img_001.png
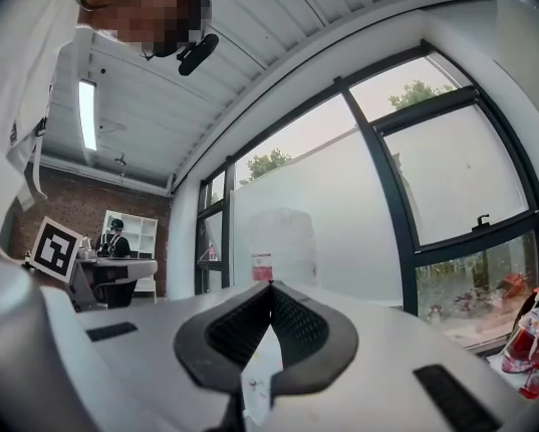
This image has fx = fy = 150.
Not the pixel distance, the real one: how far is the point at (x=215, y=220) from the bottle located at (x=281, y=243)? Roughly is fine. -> about 2.0 m
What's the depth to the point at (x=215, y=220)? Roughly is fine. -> about 2.2 m
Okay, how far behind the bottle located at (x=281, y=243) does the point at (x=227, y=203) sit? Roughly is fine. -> about 1.4 m
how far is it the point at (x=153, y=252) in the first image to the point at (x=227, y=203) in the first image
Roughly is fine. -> about 1.9 m
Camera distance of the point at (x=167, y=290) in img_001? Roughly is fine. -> about 2.5 m
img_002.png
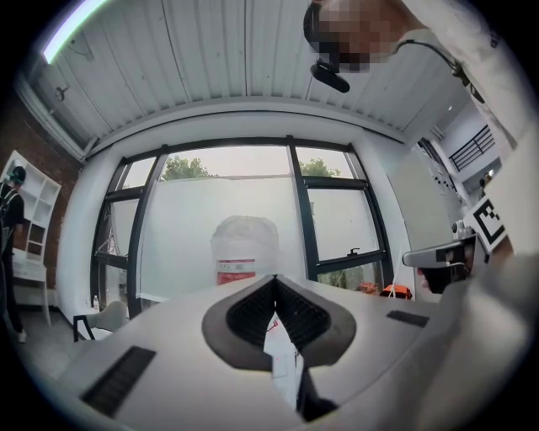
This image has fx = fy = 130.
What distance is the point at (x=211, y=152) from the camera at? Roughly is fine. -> about 1.4 m
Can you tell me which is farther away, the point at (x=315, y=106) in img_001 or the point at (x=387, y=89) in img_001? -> the point at (x=315, y=106) in img_001
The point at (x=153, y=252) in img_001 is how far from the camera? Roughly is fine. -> about 2.4 m
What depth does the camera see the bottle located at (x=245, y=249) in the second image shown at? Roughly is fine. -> about 0.4 m
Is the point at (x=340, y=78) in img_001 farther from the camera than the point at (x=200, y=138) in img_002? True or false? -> false
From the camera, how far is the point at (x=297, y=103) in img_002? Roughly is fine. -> about 1.1 m
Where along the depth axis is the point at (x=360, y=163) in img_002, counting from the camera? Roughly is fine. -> about 1.4 m
